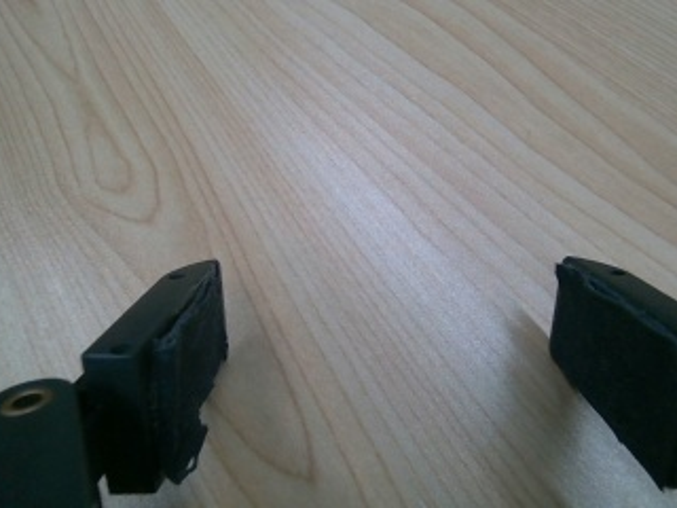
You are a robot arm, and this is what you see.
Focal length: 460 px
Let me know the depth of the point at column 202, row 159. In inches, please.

5.3 inches.

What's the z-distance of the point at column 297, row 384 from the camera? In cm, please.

10.3 centimetres.

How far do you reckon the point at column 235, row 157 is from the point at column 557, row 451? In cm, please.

11.0 centimetres.

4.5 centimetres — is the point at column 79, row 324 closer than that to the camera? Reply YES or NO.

NO.

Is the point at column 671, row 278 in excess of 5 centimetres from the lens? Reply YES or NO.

YES.

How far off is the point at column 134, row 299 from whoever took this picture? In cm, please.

11.3 centimetres.

